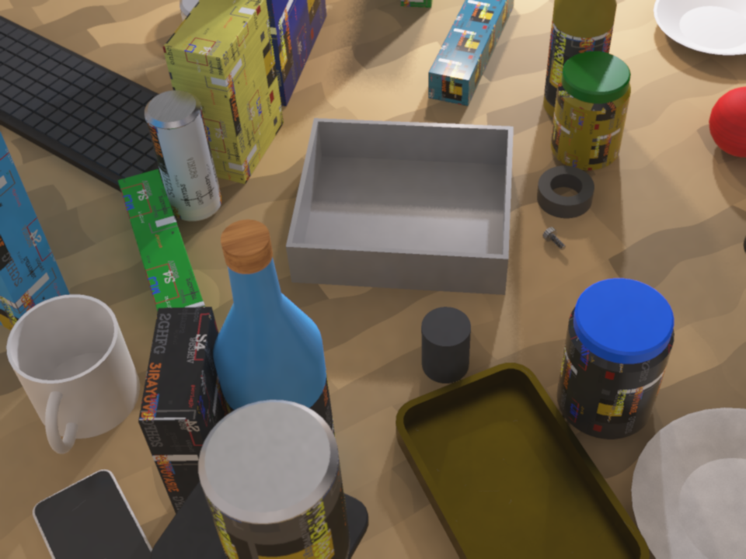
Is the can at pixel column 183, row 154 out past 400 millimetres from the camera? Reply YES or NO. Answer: YES.
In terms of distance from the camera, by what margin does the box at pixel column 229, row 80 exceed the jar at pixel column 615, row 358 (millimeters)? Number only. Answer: 202
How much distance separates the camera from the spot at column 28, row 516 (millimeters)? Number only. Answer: 854
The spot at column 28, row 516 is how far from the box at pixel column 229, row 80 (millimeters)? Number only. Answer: 434
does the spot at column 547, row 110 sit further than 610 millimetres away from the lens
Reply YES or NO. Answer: YES.
